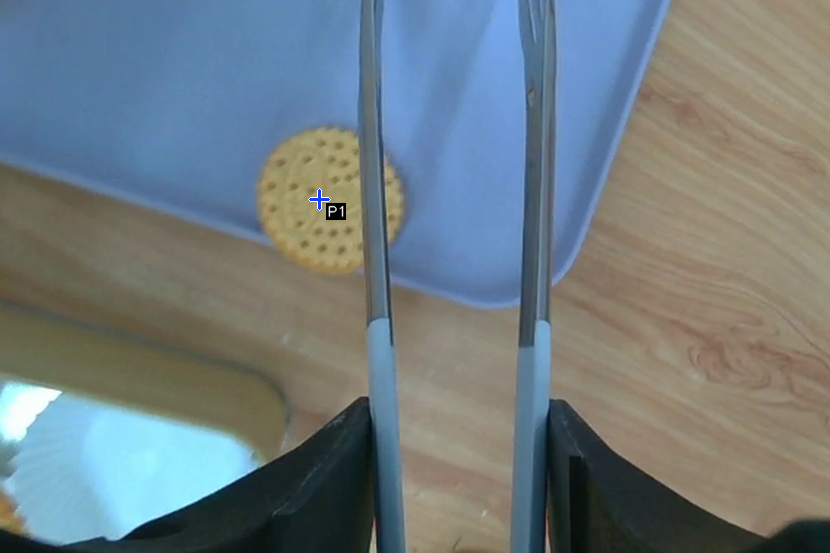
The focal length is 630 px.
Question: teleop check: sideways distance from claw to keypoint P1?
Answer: 4.9 centimeters left

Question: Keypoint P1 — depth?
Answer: ~20.5 centimeters

